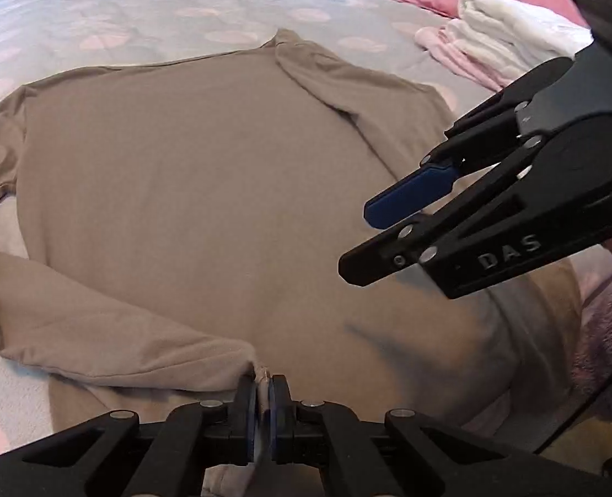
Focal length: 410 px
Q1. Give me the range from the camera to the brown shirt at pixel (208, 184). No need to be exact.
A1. 11 in.

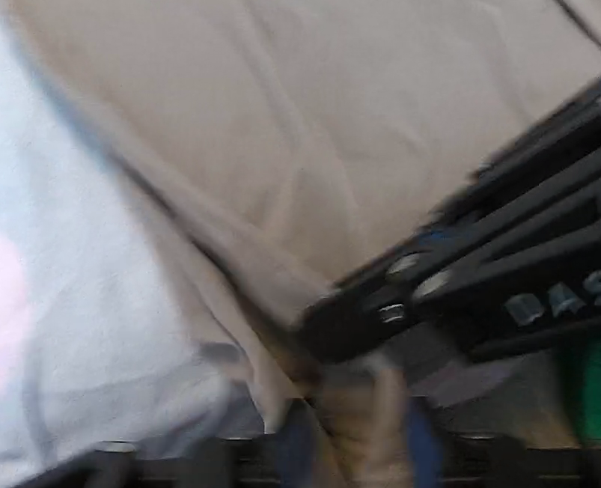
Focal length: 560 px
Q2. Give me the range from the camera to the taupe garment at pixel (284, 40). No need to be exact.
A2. 9 in.

